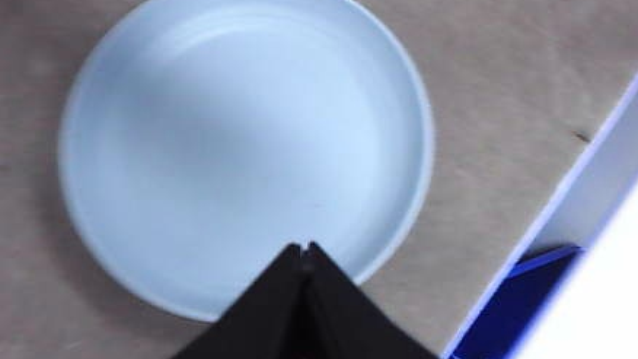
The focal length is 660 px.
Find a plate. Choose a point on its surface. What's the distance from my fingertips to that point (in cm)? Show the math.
Where the fingertips would meet: pixel (307, 290), depth ≈ 12.3 cm
Plate: pixel (248, 118), depth ≈ 38.3 cm
Ahead = object depth - fingertip depth = 38.3 - 12.3 = 26.0 cm
Right of the fingertips ≈ -3.2 cm
Down from the fingertips ≈ -3.7 cm
Total distance = √(ahead² + right² + down²) = √(26.0² + (-3.2)² + (-3.7)²) = 26.5 cm
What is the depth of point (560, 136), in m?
0.368
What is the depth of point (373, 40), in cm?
38.3
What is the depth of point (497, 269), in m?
0.347
